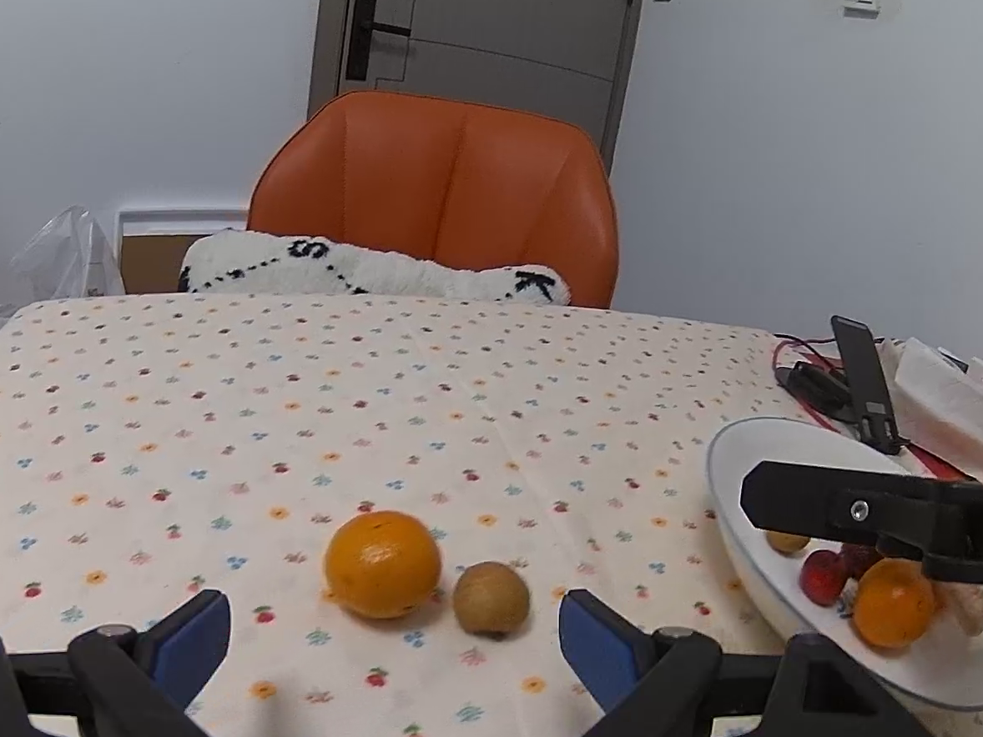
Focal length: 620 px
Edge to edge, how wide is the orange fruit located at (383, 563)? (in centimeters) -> approx. 3.9cm
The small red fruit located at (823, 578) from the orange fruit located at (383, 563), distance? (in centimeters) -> approx. 19.9cm
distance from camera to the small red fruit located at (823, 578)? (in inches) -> approx. 9.0in
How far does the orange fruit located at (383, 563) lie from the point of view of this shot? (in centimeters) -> approx. 19.9cm
